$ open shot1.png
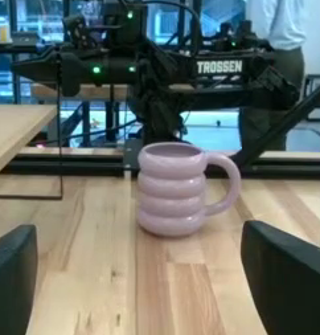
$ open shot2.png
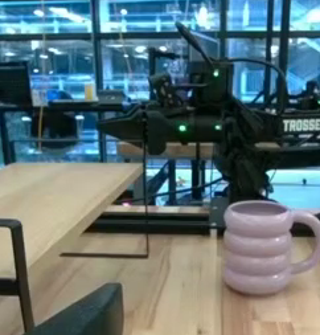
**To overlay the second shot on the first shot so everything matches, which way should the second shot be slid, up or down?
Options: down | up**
up

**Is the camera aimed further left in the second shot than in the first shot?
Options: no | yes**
yes

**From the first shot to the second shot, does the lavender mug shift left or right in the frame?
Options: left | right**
right

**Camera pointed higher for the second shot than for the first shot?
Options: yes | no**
yes

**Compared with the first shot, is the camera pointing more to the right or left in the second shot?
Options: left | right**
left

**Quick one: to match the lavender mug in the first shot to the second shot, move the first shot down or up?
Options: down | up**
down

